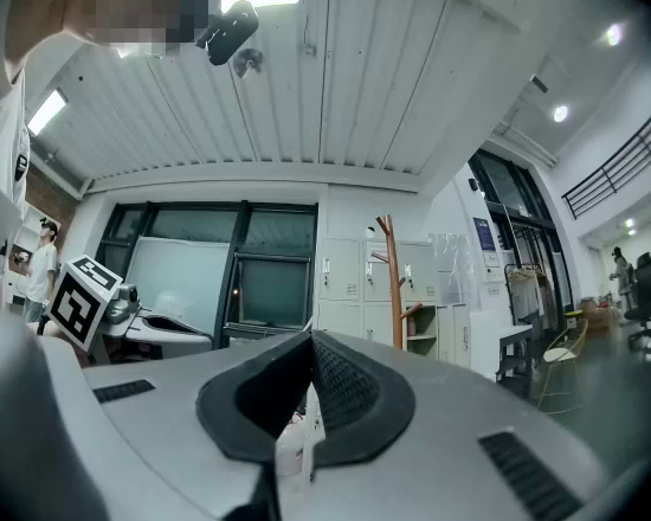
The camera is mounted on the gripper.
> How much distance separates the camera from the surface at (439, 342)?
approximately 1.1 m
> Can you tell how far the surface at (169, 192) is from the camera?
approximately 1.8 m
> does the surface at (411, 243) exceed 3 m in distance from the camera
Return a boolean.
false
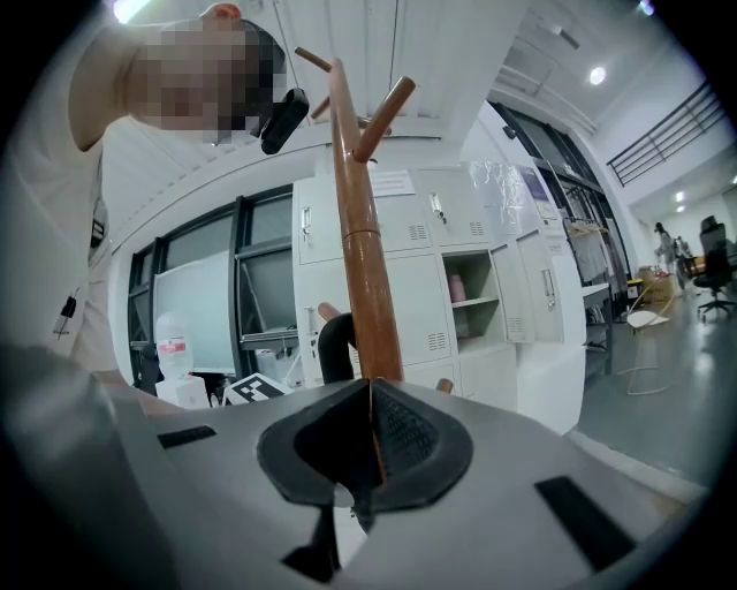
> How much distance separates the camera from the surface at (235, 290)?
approximately 1.4 m
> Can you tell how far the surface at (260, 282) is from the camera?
approximately 1.5 m
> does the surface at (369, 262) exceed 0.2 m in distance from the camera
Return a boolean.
false
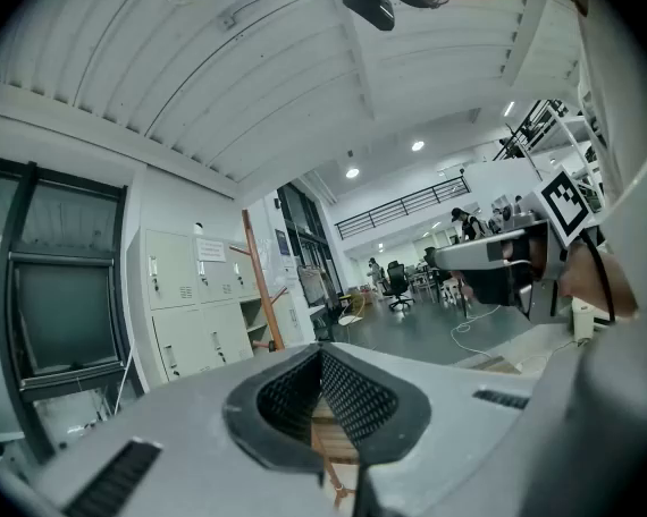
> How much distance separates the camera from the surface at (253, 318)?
approximately 1.4 m
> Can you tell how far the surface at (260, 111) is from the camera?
approximately 1.2 m
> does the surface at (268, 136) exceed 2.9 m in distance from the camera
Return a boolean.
false
